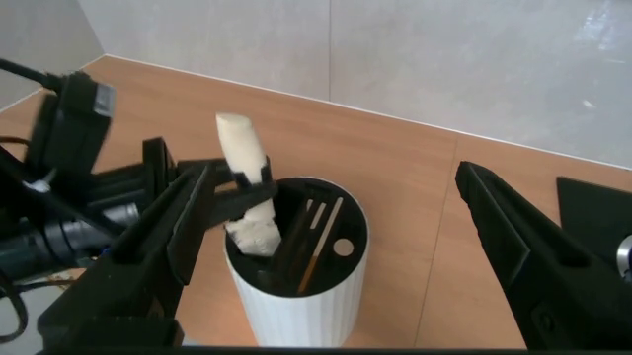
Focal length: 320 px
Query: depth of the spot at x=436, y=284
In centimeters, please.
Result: 48.8
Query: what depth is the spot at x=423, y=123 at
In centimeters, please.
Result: 71.2
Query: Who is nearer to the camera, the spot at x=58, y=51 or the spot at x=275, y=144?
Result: spot at x=275, y=144
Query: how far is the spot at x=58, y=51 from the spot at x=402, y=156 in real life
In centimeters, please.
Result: 96.7
